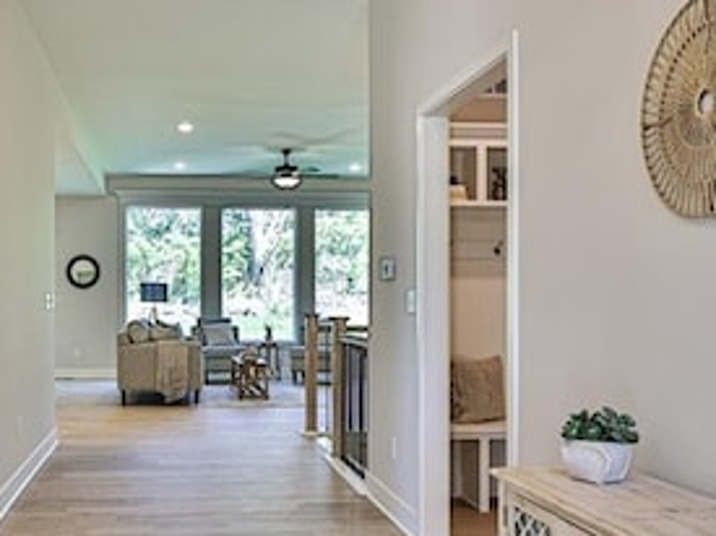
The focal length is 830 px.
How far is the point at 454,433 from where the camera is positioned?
447 cm

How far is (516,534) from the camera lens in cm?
209

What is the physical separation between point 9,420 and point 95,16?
2492 millimetres

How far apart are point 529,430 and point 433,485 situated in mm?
1196

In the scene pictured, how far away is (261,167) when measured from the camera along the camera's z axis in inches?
440

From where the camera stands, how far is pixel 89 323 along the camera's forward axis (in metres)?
11.5

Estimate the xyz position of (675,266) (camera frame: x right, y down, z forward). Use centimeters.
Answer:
(73, 0, 211)

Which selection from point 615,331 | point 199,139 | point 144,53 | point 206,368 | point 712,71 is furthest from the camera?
point 206,368

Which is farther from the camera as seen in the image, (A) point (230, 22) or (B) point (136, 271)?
(B) point (136, 271)

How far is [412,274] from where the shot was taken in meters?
4.06

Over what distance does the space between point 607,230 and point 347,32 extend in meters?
3.55

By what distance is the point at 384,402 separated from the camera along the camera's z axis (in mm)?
4579

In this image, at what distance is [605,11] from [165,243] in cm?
1002

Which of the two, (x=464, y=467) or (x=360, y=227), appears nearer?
(x=464, y=467)

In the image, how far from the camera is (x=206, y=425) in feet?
24.5

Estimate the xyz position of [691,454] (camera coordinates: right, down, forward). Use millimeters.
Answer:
(742, 428, 2035)

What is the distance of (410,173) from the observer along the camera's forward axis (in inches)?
162

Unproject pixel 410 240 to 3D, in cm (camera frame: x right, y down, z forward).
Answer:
(23, -13, 410)

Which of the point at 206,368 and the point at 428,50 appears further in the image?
the point at 206,368

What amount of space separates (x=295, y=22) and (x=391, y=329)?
2147mm

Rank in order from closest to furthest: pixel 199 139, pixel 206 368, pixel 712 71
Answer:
pixel 712 71
pixel 199 139
pixel 206 368

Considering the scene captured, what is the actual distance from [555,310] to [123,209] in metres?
9.83

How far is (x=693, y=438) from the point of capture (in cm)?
203
